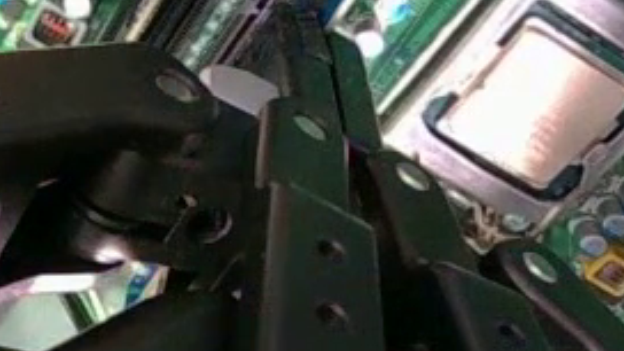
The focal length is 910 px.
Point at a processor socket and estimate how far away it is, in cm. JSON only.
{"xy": [544, 99], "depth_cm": 19.4}
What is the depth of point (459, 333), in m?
0.095
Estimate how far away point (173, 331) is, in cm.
8.5
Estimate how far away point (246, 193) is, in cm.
11.1
